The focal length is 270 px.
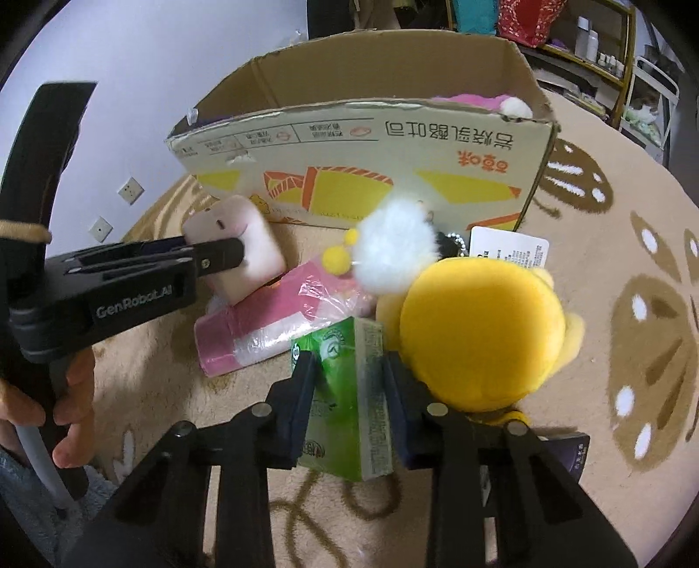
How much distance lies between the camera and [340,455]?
3.64 inches

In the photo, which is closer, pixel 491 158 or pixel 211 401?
pixel 491 158

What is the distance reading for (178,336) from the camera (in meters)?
0.192

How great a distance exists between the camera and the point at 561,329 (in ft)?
0.314

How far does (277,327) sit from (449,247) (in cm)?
11.6

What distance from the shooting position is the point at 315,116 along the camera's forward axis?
105 millimetres

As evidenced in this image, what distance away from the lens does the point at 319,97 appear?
8.90 inches

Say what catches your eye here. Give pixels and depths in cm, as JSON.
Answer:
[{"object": "green tissue pack", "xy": [349, 389], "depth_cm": 10.1}, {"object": "white fluffy toy", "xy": [393, 248], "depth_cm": 14.0}, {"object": "white paper tag", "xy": [509, 251], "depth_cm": 14.3}, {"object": "yellow plush", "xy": [481, 328], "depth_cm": 11.2}, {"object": "roll-cake plush", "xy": [248, 243], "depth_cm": 16.0}, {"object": "box", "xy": [371, 174], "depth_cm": 13.6}]

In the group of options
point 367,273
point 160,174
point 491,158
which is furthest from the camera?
point 160,174

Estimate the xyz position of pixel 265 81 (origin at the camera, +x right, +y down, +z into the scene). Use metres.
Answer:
(-0.088, -0.220, 0.212)

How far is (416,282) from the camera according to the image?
5.28 inches

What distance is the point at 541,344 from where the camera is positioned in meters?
0.097

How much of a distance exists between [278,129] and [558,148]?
0.277 m

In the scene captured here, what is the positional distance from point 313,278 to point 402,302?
0.057 meters

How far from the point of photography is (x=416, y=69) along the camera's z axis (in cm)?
17.0

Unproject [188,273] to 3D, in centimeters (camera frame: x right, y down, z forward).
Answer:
(-6.3, -0.6, 9.3)

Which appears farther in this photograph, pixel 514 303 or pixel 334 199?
pixel 334 199

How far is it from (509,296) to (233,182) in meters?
0.194
